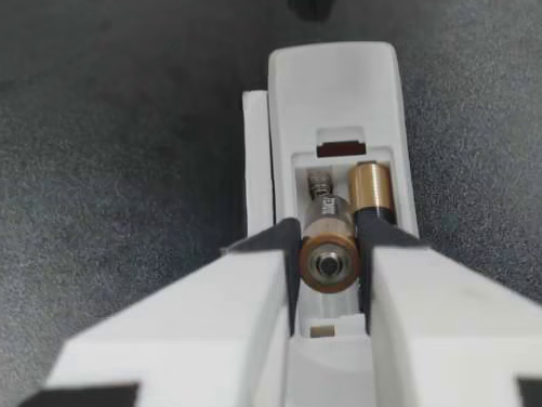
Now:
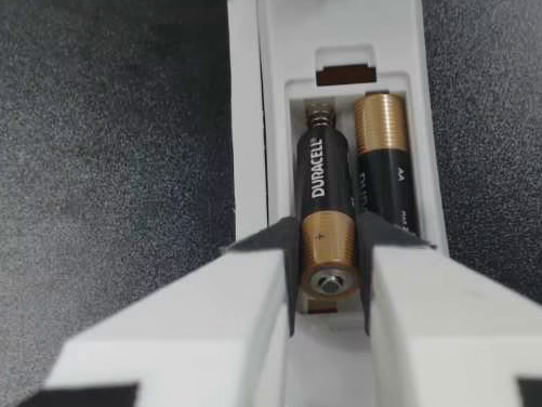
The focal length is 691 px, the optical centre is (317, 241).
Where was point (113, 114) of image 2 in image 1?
[146, 186]
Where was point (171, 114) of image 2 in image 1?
[195, 185]
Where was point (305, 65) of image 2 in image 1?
[308, 141]
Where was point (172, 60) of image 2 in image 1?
[196, 142]
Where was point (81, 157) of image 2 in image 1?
[118, 221]
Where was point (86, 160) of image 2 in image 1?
[122, 223]
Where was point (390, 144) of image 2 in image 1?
[377, 203]
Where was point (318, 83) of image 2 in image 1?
[318, 155]
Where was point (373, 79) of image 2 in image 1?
[363, 152]
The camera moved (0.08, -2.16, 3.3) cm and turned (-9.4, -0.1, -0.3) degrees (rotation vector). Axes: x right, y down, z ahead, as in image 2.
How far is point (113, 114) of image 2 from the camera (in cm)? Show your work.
In image 1: (146, 186)
Lens distortion: small
Without the rotation = (146, 186) rotated by (9.4, 0.1, 0.3) degrees = (143, 68)
Parallax in y = 68 - 114 = -46 px
Pixels from centre = 68 - 241 = -173 px
Depth = (focal length * move down - pixels from centre * move ahead) / parallax = (691 * (-2.16) - (-173) * 3.3) / (-46) = (-1492.56 - (-570.9)) / (-46) = -921.66 / (-46) = 20.0 cm
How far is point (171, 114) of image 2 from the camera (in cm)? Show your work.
In image 1: (195, 185)
Lens distortion: small
Without the rotation = (195, 185) rotated by (9.4, 0.1, 0.3) degrees = (194, 68)
Parallax in y = 68 - 114 = -46 px
Pixels from centre = 68 - 241 = -173 px
Depth = (focal length * move down - pixels from centre * move ahead) / parallax = (691 * (-2.16) - (-173) * 3.3) / (-46) = (-1492.56 - (-570.9)) / (-46) = -921.66 / (-46) = 20.0 cm
